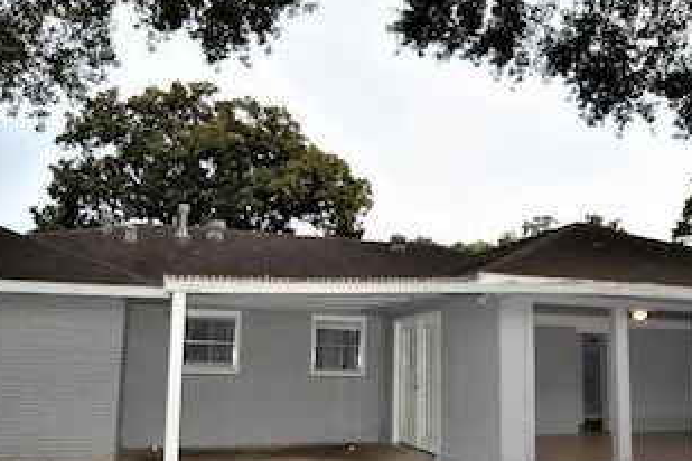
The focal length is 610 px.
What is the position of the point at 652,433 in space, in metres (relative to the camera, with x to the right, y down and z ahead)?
(6.92, 4.59, 13.18)

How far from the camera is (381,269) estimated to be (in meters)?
12.6

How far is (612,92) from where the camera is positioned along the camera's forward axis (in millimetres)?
9067

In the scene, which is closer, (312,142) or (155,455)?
(155,455)

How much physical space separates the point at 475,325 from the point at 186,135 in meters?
21.6

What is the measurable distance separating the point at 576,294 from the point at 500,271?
41.9 inches

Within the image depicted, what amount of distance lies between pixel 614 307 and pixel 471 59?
416 cm

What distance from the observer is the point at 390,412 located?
36.9 ft

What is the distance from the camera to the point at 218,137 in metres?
26.6

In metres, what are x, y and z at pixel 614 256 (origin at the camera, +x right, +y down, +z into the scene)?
(4.26, 0.43, 9.47)

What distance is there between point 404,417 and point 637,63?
22.9ft

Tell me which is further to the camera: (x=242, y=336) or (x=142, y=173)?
(x=142, y=173)

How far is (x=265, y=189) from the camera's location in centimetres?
2598

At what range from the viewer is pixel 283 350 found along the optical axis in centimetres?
1110

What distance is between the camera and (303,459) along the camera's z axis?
9.62m

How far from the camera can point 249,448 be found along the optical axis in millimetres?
10592

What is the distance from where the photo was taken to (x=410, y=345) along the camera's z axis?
1067 cm

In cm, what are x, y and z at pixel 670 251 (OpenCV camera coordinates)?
(576, 41, 1056)

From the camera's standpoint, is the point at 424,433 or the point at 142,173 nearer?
the point at 424,433

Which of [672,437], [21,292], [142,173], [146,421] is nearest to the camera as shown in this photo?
[21,292]

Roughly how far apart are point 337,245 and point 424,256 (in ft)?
6.71

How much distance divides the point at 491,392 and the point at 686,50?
18.7ft

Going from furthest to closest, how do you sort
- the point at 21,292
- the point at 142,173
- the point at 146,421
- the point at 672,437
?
the point at 142,173, the point at 672,437, the point at 146,421, the point at 21,292
